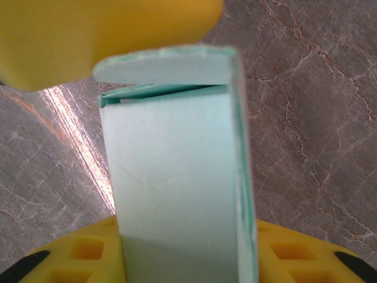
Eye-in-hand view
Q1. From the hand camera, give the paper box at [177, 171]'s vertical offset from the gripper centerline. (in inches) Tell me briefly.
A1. Moving 1.4 inches up aligns it.

